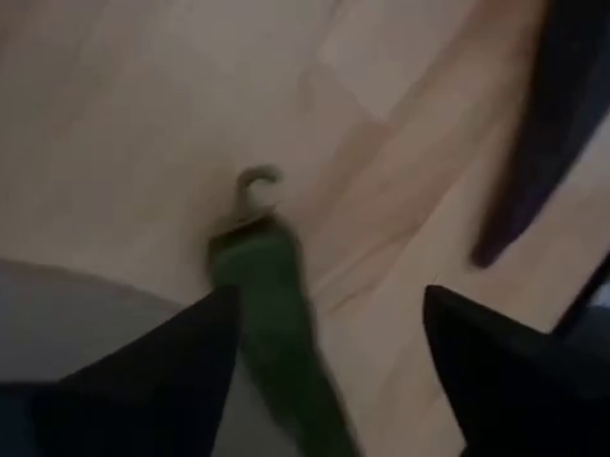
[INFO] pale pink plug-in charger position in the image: no pale pink plug-in charger in this image
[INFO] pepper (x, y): 270,316
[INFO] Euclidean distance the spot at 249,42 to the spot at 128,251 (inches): 3.3
